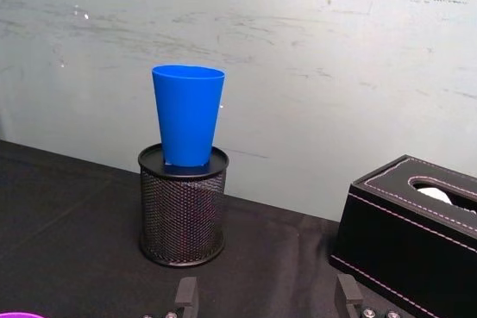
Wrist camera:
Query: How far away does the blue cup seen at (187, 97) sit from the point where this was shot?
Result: 26.3 cm
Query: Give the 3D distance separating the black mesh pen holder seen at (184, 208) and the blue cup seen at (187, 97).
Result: 9.3 cm
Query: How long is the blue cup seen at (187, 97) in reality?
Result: 9.2 cm
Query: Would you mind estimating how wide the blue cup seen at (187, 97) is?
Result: 5.0 cm
